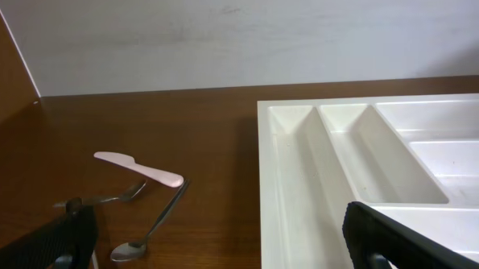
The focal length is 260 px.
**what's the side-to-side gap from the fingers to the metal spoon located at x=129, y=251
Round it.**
Best guess: 4 in to the left.

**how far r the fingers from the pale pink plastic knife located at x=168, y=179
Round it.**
Around 11 in, I'd say.

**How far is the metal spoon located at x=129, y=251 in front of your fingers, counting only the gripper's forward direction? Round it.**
About 4 in along the axis.

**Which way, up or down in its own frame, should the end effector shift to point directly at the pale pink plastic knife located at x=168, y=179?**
You'd move down.

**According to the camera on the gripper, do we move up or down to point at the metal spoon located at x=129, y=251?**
Down from the camera's view.

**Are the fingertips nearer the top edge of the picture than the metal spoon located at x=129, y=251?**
Yes.

